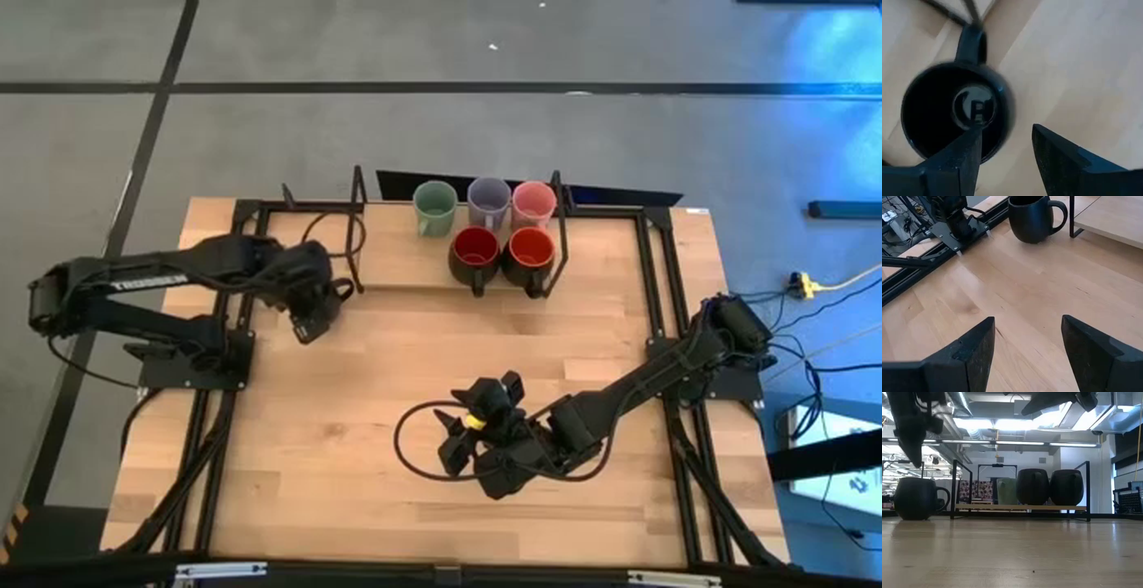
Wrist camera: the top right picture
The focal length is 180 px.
Distance from the claw tips to the black mug located at (952, 111) is estimated at 12.4 cm.
